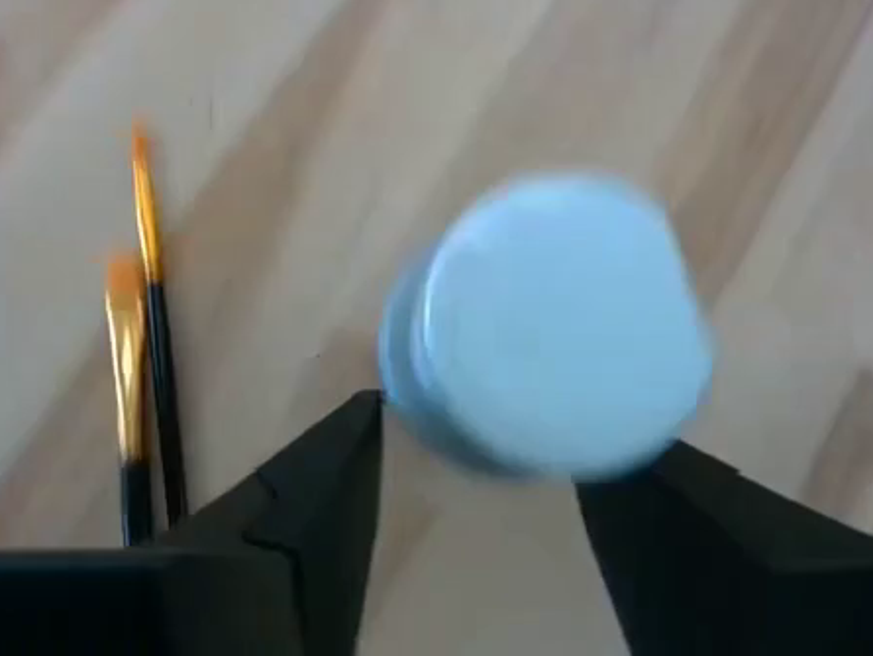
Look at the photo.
Looking through the wrist camera, the vertical separation between the gripper's forward line and the white cap at pixel column 560, row 342 is 1.2 inches up.
